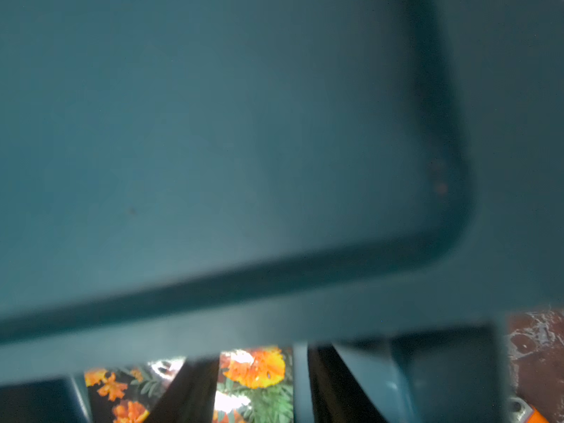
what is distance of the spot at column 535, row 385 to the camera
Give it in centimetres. Roughly 25.6 cm from the viewpoint.
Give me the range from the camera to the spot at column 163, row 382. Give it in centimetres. I'd estimate 12.1 cm.
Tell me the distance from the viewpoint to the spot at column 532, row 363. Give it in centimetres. The spot at column 532, row 363 sits about 25.3 cm away.
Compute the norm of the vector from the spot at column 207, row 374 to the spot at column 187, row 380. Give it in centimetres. Just about 1.2 cm.
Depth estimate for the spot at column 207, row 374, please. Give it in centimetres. It's roughly 7.9 cm from the lens.
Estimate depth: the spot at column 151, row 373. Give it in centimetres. The camera is 12.1 cm from the spot at column 151, row 373.
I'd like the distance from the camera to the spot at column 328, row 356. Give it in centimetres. 8.1 cm, roughly.
